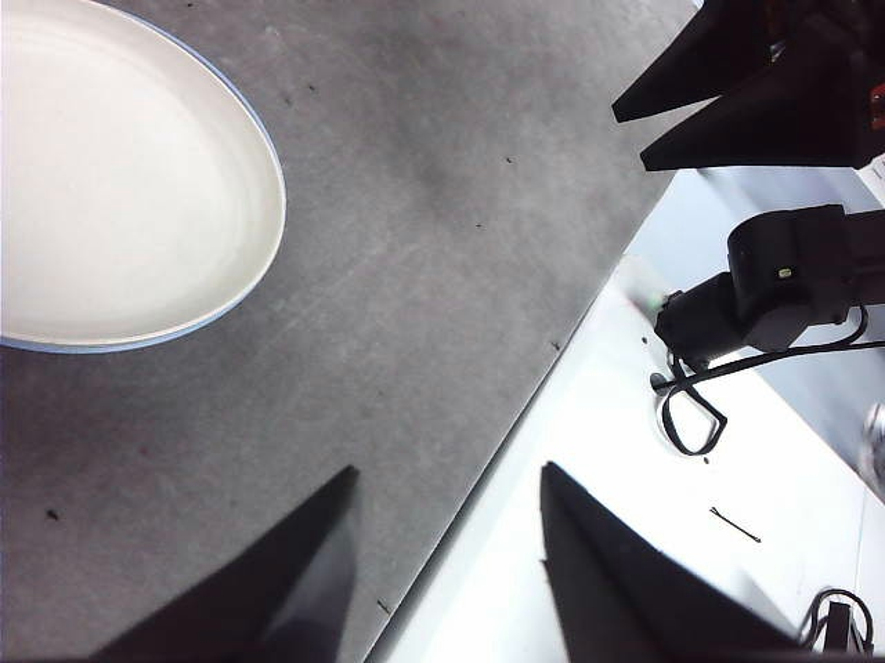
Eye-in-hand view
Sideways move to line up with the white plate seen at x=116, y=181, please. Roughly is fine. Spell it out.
seventeen centimetres left
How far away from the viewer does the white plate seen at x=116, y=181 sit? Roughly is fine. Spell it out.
thirty-one centimetres
